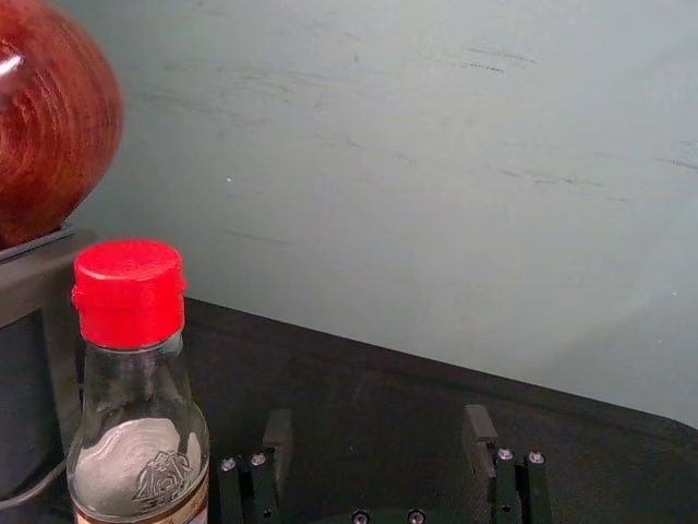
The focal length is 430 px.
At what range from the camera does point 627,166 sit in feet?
1.864

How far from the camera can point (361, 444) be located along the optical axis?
30.0cm

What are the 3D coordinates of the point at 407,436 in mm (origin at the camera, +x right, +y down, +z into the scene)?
(43, 127, 314)

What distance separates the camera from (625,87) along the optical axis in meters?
0.535

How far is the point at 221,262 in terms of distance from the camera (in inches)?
29.88

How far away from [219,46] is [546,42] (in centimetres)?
44.5

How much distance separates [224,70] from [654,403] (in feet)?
2.809

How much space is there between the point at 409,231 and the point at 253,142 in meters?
0.278

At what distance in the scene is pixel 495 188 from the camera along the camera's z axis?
616mm

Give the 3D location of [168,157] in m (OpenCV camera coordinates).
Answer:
(-0.295, -0.173, 0.702)

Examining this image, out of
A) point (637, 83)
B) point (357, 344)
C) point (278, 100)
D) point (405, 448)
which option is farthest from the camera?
point (278, 100)

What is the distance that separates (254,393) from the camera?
0.330 meters

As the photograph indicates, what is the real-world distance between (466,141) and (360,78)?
172mm

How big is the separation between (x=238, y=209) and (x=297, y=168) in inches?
4.99

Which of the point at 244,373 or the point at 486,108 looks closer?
the point at 244,373

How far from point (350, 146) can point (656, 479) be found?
51.4 cm

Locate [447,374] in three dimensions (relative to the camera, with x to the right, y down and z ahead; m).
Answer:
(0.090, 0.101, 0.387)

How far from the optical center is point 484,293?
68.1 cm

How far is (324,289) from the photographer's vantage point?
2.428 ft

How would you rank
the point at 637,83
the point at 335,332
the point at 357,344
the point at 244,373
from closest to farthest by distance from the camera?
the point at 244,373 → the point at 357,344 → the point at 637,83 → the point at 335,332

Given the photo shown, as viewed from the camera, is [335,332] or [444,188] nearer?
[444,188]

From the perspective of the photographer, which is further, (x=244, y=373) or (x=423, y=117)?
(x=423, y=117)

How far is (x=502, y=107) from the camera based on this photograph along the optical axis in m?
0.574
